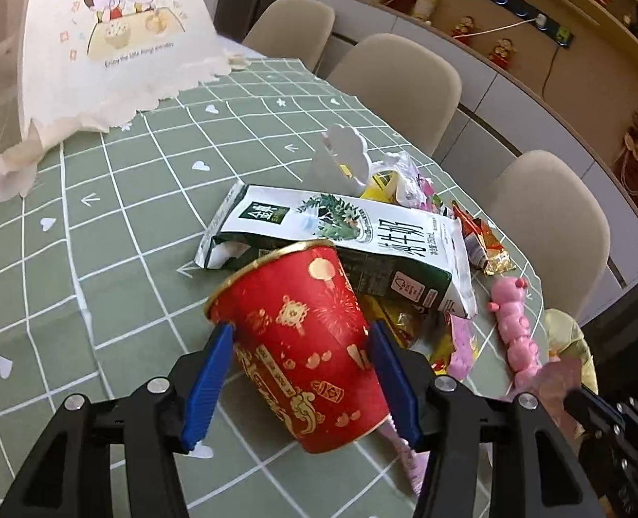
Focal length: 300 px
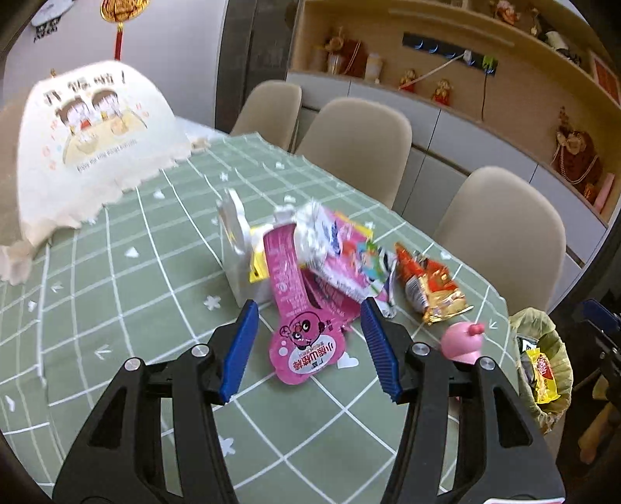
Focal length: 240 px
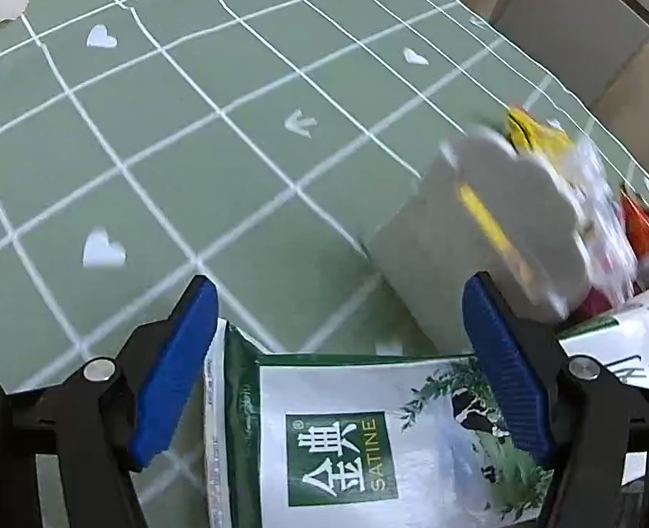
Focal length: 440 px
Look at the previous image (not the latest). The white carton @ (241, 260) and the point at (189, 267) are 3 inches apart.
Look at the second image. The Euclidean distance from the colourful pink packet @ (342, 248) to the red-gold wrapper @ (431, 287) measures 4 inches.
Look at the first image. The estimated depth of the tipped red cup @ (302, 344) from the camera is 4 inches.
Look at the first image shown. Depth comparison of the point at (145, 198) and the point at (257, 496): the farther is the point at (145, 198).
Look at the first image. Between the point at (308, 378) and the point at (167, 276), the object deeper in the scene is the point at (167, 276).
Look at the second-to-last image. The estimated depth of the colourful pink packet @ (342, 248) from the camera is 7 inches.
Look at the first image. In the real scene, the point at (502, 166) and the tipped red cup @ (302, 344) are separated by 40 inches, point to point.
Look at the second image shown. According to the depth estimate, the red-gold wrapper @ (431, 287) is 7 inches from the camera.
